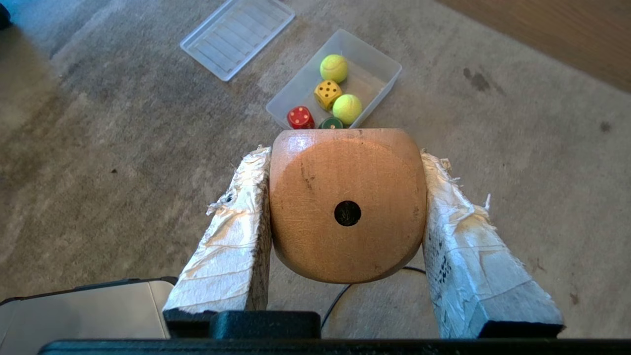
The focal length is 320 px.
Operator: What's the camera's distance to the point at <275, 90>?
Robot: 77.0 cm
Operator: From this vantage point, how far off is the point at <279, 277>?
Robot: 64.0 cm
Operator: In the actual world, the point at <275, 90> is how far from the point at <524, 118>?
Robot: 57.7 cm
